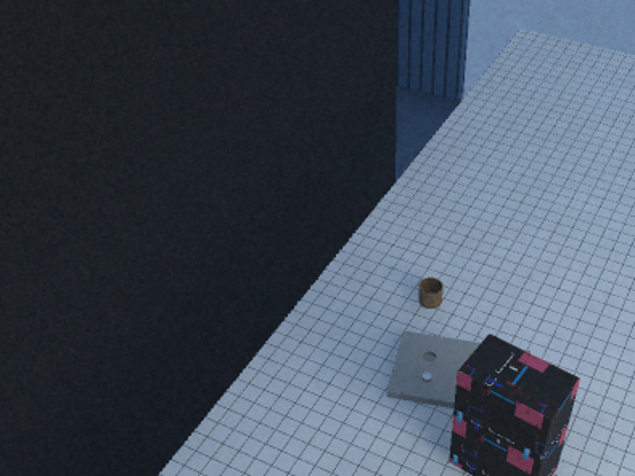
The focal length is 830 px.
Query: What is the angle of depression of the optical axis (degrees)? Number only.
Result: 41
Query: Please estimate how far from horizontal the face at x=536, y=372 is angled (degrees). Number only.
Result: 0
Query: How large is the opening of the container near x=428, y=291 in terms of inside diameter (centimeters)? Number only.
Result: 2.8
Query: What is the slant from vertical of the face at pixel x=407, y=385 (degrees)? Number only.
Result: 89
